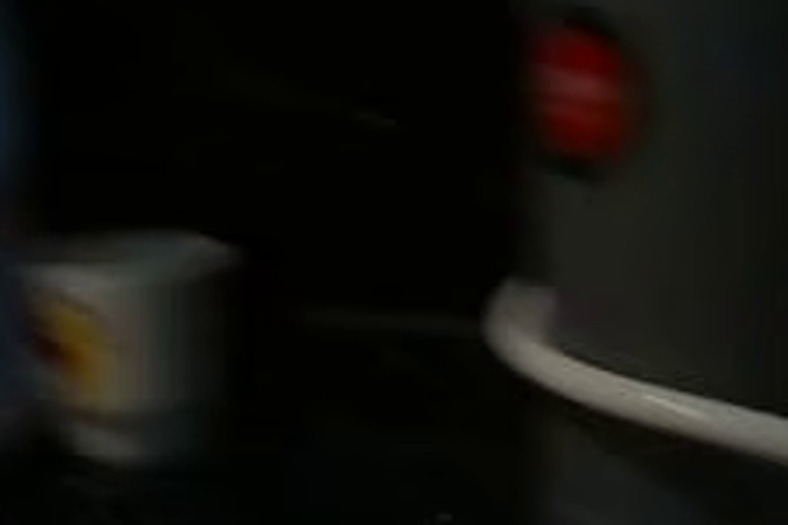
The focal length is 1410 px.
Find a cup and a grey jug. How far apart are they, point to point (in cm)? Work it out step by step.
Cup: at (124, 348), depth ~ 55.5 cm
Grey jug: at (782, 141), depth ~ 36.3 cm
Gap in the image plane ~ 21.1 cm
Depth gap = 55.5 - 36.3 = 19.2 cm
Total distance = sqrt(gap in the image plane**2 + depth gap**2) = sqrt(21.1**2 + 19.2**2) = 28.5 cm
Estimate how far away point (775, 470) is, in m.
0.389
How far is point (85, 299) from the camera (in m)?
0.551
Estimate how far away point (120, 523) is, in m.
0.515
